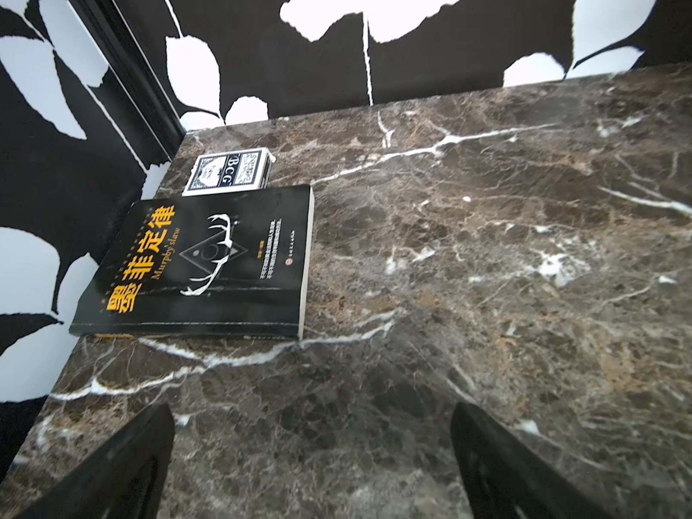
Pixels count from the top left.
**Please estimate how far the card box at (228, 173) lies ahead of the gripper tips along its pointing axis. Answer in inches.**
approximately 10.6 inches

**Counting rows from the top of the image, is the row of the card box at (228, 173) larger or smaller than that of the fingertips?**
smaller

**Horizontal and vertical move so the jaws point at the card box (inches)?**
left by 3.6 inches / up by 0.5 inches

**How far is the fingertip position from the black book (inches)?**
approximately 7.8 inches

